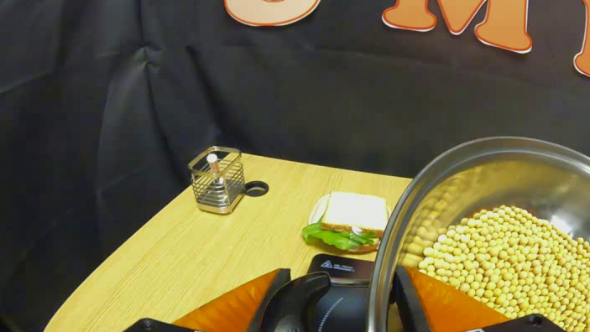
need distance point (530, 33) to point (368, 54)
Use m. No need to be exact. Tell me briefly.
Close to 0.38 meters.

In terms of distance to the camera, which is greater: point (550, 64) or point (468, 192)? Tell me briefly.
That would be point (550, 64).

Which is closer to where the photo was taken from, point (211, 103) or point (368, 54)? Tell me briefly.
Point (368, 54), by the look of it.

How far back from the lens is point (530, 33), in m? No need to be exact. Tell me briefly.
Depth: 0.32 meters.

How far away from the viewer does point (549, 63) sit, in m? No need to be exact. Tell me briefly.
Its depth is about 0.33 meters.

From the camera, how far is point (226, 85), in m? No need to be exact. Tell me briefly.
That's 0.67 meters.

